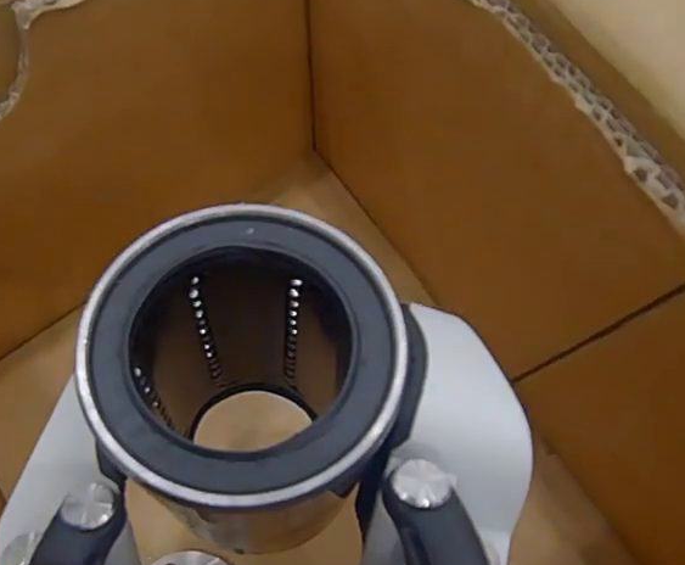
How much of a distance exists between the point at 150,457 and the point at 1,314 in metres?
0.20

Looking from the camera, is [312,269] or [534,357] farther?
[534,357]

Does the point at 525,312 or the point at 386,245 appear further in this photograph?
the point at 386,245

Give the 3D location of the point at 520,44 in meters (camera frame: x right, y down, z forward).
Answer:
(0.036, -0.050, 0.133)

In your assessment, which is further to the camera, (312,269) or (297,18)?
(297,18)

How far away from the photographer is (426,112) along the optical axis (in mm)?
182

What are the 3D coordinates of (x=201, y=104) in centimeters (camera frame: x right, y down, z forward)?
(-5.2, -6.3, 21.0)

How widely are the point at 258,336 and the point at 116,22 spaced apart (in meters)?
0.10

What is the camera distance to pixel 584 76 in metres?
0.13

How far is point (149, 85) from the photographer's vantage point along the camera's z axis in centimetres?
18.9

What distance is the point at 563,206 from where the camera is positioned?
15.2cm

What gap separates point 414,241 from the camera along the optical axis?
253 millimetres

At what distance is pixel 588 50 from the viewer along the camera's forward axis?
126 millimetres

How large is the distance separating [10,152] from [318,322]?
0.13 m

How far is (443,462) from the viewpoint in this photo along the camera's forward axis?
0.09 m

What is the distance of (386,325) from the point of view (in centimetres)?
9.3
